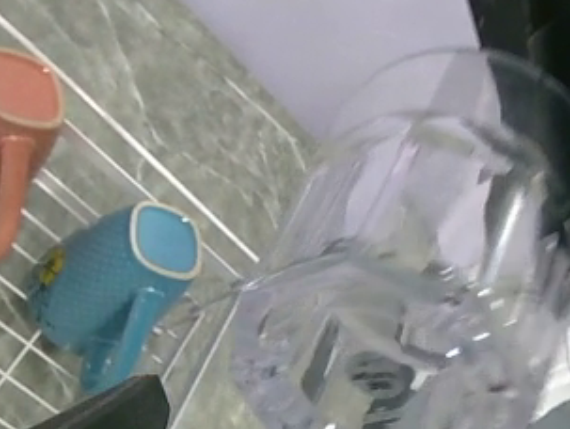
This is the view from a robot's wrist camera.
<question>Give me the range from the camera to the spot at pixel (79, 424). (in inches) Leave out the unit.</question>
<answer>4.6</answer>
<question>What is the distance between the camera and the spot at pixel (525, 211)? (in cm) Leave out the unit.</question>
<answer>15.8</answer>
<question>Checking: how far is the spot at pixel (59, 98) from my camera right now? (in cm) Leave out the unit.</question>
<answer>46.5</answer>
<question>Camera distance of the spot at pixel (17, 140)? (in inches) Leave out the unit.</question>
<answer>17.4</answer>
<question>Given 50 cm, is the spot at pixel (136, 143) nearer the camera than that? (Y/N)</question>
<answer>N</answer>
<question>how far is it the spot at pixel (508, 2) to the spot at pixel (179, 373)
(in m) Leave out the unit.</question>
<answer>0.472</answer>
